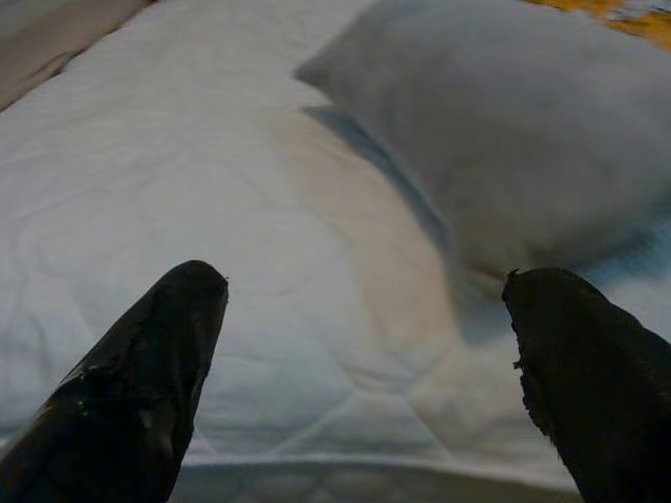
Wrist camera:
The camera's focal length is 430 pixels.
camera-to-point at (61, 219) distance ... 16.4in
viewer distance to the point at (50, 201) ... 17.4in
deeper object, the point at (321, 200) vs the point at (558, 408) ... the point at (321, 200)
the point at (563, 135) distance from viewpoint ... 10.4in
viewer distance to the point at (305, 184) ... 17.4in
spatial distance the point at (138, 320) to the point at (563, 135) ... 10.7in
